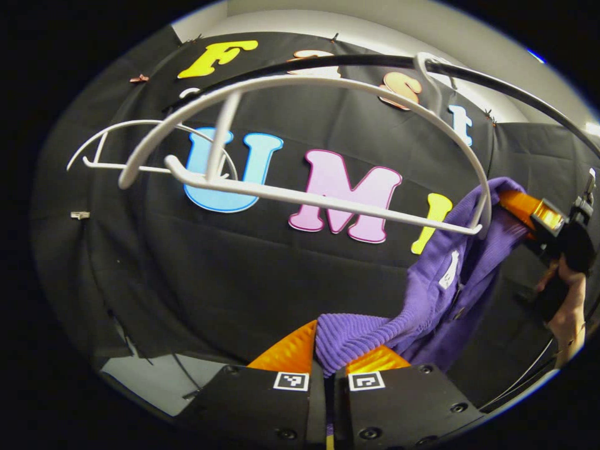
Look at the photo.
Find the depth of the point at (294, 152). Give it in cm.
61.9 cm.

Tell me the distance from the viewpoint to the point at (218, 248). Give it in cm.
63.0 cm.

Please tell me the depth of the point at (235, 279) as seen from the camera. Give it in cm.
63.1 cm.

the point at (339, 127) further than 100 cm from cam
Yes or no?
No.

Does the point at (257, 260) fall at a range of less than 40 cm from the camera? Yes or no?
No.

